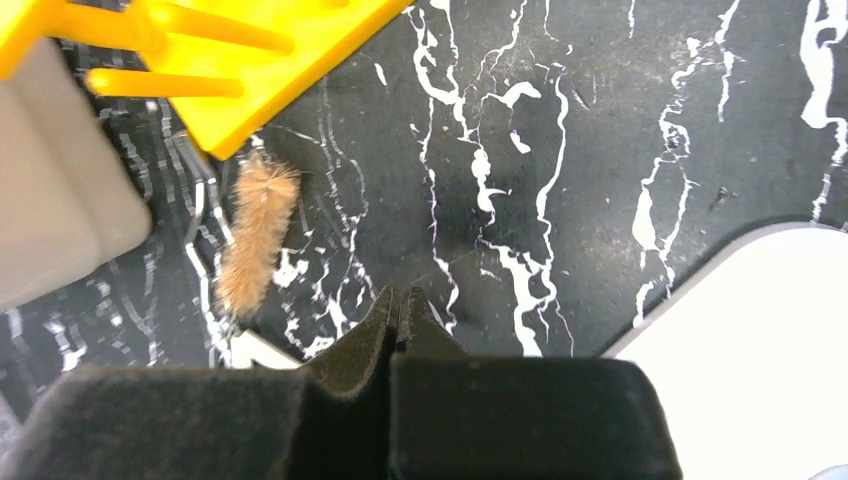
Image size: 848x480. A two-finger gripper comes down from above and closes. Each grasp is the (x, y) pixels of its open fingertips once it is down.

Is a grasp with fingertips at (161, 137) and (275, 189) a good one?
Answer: No

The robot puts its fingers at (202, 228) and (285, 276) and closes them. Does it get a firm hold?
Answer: No

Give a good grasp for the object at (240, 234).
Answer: [[231, 212], [303, 255]]

